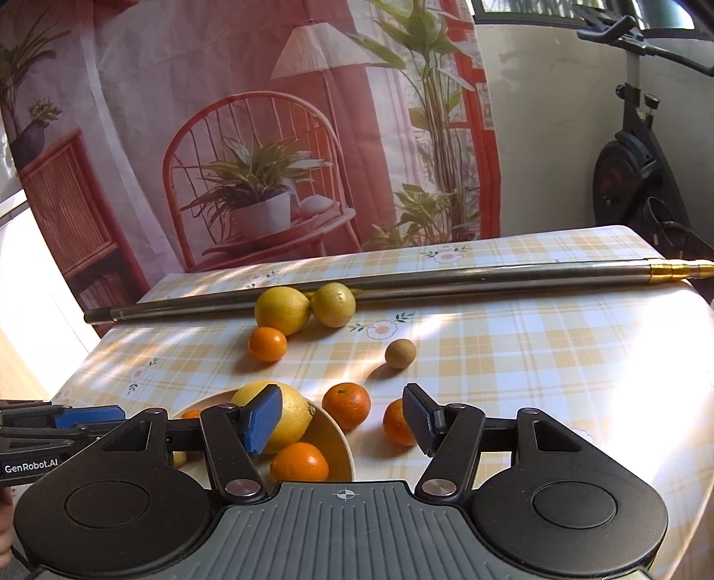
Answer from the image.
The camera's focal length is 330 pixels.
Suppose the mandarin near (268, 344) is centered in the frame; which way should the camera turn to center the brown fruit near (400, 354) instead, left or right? right
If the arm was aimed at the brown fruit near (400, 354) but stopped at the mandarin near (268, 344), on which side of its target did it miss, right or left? left
